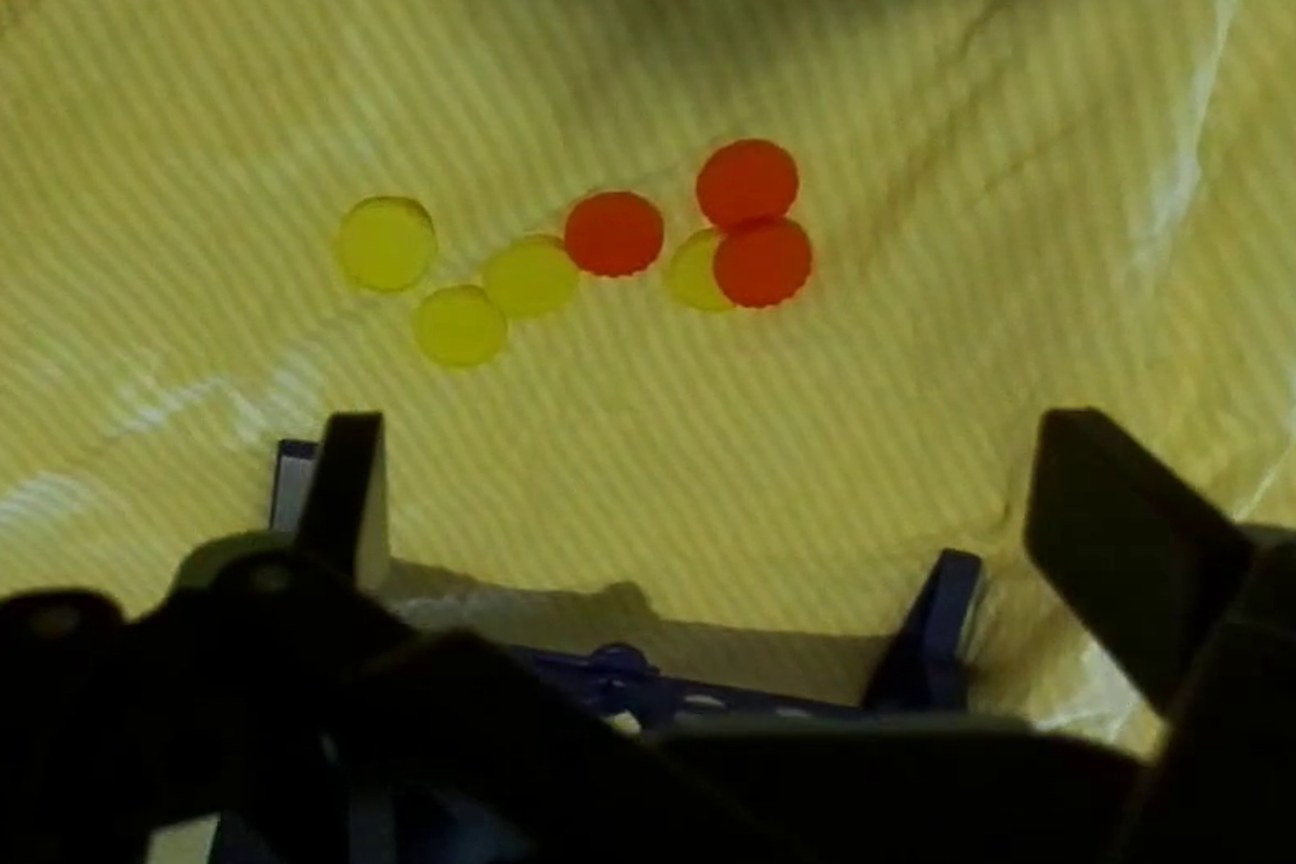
the yellow circle at (387, 244) → the red disc at (764, 260) length	4.8 inches
the yellow circle at (387, 244) measured width	1.4 inches
width across the red disc at (764, 260)	1.2 inches
